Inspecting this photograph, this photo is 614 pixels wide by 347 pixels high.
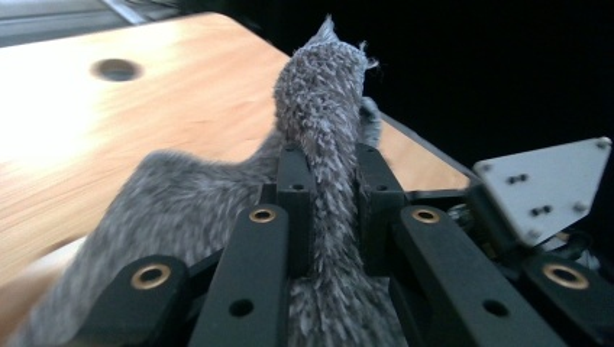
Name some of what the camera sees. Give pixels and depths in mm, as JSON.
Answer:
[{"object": "grey cloth", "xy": [319, 145], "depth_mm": 101}]

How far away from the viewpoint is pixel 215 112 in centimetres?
39.3

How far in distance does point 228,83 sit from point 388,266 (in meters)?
0.411

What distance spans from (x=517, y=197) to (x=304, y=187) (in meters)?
0.152

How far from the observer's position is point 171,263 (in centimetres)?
6.3

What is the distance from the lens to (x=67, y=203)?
26.0cm

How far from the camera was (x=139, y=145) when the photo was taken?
12.72 inches

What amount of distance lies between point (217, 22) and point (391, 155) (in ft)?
1.259

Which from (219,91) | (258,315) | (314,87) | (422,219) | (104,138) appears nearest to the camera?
(258,315)

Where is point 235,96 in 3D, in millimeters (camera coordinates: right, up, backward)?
(-97, 105, -426)

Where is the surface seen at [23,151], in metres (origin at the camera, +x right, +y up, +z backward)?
(-0.253, 0.020, -0.279)

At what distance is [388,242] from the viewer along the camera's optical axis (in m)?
0.083

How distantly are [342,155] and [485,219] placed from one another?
13.8 centimetres

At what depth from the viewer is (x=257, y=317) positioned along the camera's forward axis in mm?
49

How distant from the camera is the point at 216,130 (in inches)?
14.60

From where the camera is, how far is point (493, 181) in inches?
7.20

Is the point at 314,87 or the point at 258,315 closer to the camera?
the point at 258,315

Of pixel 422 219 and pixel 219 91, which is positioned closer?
pixel 422 219
